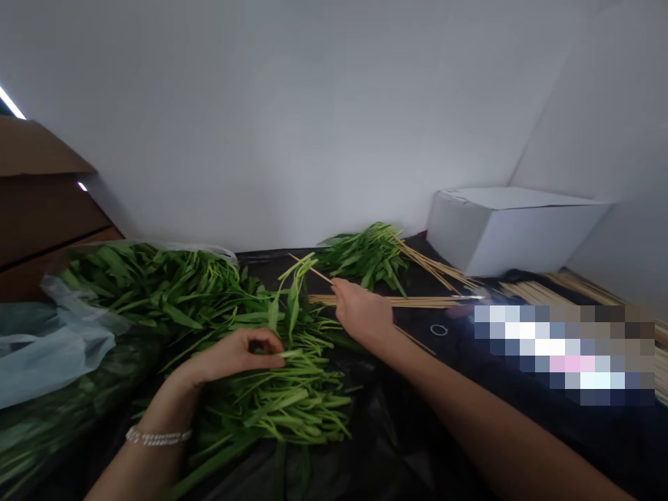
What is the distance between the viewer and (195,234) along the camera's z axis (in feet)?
2.354

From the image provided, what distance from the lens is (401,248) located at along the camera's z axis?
60.9cm

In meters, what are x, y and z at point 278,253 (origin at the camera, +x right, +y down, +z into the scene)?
(-0.186, 0.012, 0.706)

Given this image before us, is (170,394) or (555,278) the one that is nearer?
(170,394)

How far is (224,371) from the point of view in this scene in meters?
0.246

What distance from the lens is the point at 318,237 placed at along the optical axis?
2.348ft

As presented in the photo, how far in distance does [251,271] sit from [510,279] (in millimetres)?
631

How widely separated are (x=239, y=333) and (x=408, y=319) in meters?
0.295

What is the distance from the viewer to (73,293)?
0.282m

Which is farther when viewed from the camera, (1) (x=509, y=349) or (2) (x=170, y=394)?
(1) (x=509, y=349)

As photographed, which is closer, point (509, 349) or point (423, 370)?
point (423, 370)

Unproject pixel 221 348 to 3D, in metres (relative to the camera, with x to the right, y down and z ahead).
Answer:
(-0.144, 0.166, 0.260)

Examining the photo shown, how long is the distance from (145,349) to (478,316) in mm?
566

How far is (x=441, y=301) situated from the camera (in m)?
0.464

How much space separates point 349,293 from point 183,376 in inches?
9.31

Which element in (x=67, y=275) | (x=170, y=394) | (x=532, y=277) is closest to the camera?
(x=170, y=394)

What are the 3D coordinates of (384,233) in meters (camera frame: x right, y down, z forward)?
(0.135, -0.061, 0.623)

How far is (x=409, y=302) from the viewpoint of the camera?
0.458m

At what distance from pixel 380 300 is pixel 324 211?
53.3 cm

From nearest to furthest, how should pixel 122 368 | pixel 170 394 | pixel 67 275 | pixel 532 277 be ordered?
pixel 170 394 → pixel 122 368 → pixel 67 275 → pixel 532 277

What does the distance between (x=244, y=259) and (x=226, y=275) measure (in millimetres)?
161

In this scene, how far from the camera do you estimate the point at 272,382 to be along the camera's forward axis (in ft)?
0.932

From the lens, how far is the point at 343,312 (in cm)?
30.5
